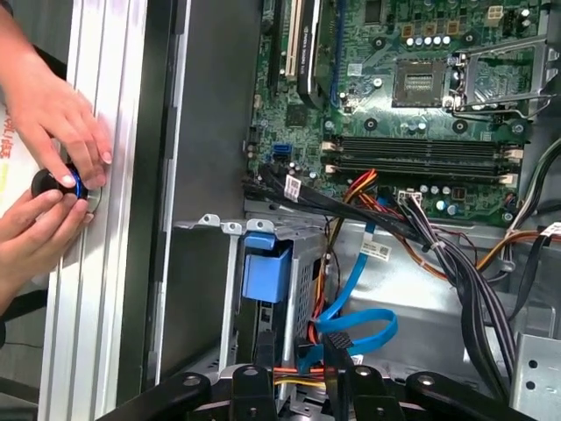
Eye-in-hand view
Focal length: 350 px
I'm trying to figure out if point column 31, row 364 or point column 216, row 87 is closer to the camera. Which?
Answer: point column 216, row 87
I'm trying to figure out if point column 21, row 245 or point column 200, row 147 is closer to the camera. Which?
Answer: point column 200, row 147
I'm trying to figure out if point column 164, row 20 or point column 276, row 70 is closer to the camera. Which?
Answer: point column 164, row 20
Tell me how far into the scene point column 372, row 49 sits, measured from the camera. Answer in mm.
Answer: 320 mm
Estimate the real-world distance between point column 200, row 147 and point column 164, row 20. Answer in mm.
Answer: 82 mm
